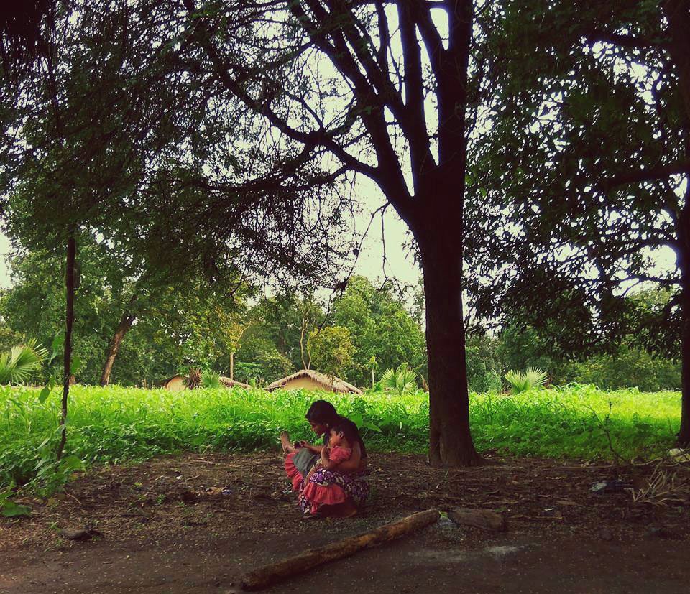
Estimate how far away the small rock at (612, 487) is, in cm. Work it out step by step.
Edge pixels: (590, 487), (629, 485)
Actual size ≈ 36.8 cm
Size in the image = sqrt((629 - 590)^2 + (487 - 485)^2) = 39 px
Focal length ≈ 640 px
Depth = focal length * actual size / size in the image = 640 * 36.8 / 39 = 603.9 cm
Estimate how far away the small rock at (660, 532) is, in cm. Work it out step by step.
Edge pixels: (647, 532), (677, 532)
Actual size ≈ 22.0 cm
Size in the image = 677 - 647 = 30 px
Depth = focal length * actual size / size in the image = 640 * 22.0 / 30 = 469.3 cm
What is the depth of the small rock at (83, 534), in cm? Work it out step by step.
Edge pixels: (61, 534), (101, 534)
Actual size ≈ 31.9 cm
Size in the image = 101 - 61 = 40 px
Depth = focal length * actual size / size in the image = 640 * 31.9 / 40 = 510.4 cm
